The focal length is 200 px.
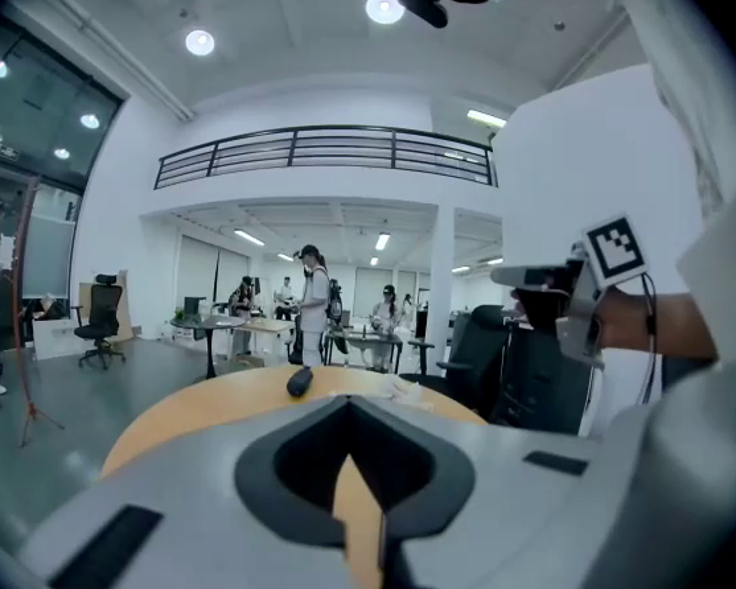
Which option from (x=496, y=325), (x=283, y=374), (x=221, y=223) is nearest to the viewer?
(x=283, y=374)

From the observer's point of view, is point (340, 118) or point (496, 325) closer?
point (496, 325)

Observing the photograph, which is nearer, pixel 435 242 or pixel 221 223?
pixel 435 242

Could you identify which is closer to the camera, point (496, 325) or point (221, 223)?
point (496, 325)

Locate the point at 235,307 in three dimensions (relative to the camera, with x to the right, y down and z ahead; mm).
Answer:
(-2294, 218, 3026)

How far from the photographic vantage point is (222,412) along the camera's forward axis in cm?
42.6

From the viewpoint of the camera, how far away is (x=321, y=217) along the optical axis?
3.40 metres

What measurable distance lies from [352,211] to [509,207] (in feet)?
7.83

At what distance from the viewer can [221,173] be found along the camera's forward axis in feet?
7.62

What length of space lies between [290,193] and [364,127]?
1509 millimetres

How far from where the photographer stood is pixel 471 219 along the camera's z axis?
3.03 m

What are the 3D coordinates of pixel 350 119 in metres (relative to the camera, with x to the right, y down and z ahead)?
(-0.206, -2.732, 2.508)

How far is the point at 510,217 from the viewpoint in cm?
224.9

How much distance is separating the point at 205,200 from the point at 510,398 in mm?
4111

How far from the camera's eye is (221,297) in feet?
15.67

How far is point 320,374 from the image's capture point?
0.81 m

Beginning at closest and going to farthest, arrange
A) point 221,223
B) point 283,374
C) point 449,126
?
point 283,374, point 449,126, point 221,223

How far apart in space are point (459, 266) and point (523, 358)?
14.564ft

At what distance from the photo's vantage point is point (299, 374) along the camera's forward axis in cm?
66.1

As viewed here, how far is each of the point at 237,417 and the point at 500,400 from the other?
5.394ft

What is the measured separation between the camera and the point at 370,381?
2.597ft

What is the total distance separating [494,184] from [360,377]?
3.37m

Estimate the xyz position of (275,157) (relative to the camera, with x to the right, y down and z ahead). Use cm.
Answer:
(-131.4, -202.9, 239.5)
